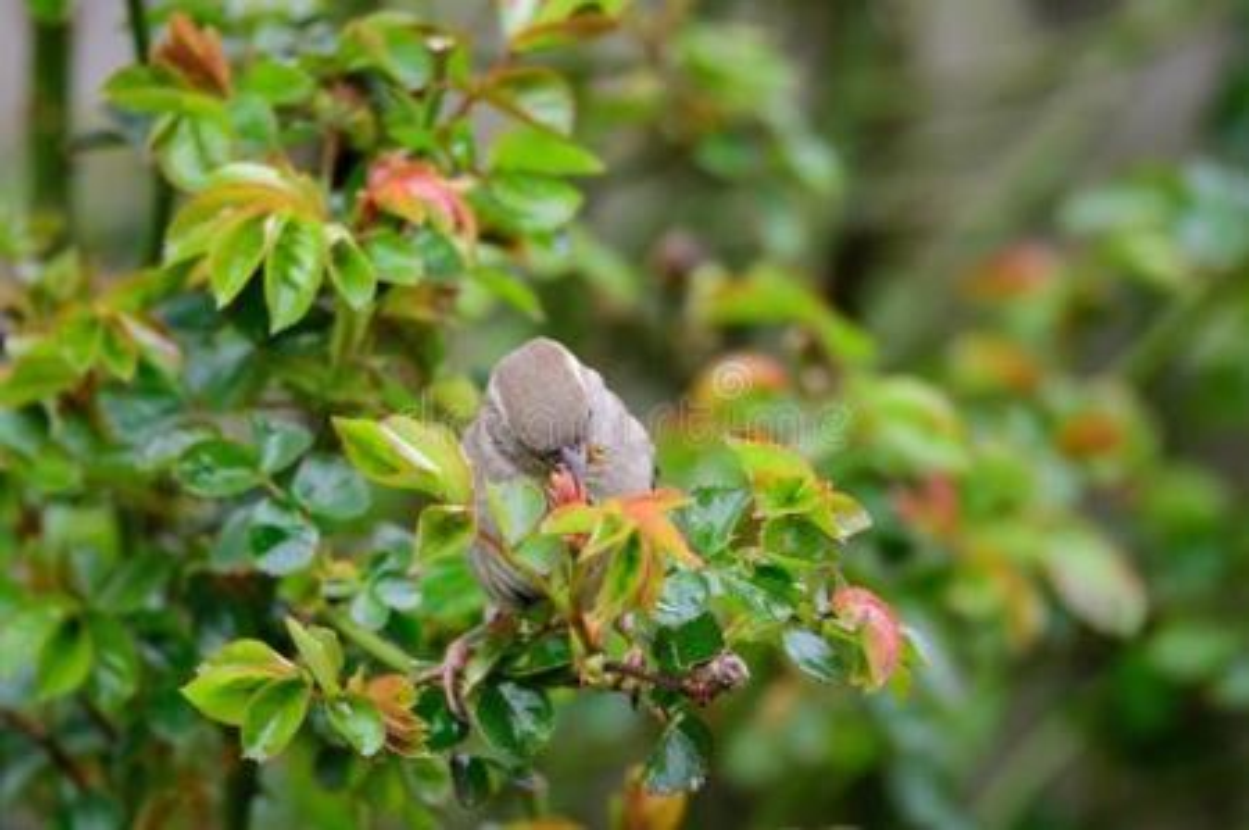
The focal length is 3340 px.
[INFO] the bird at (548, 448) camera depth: 92.5 cm
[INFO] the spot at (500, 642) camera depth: 92.5 cm
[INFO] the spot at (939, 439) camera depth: 127.1 cm
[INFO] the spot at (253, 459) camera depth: 98.3 cm
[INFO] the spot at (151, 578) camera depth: 105.1 cm
